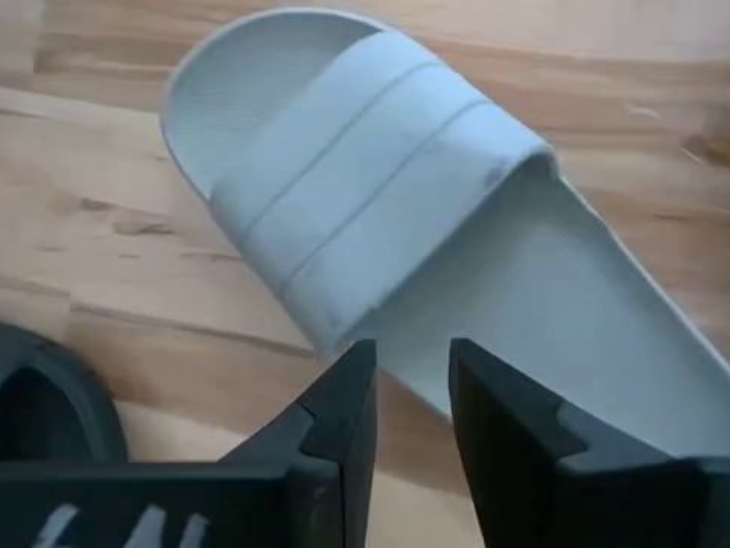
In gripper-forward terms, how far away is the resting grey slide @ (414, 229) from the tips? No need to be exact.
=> About 4 cm along the axis.
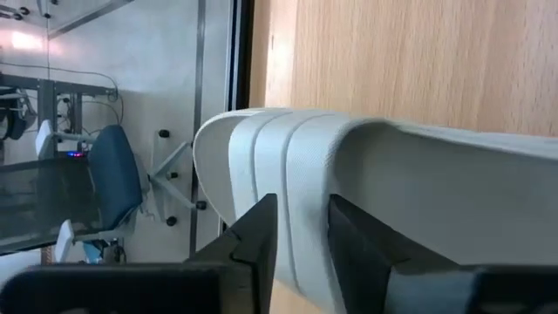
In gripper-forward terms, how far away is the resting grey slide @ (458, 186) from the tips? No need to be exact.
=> About 4 cm along the axis.
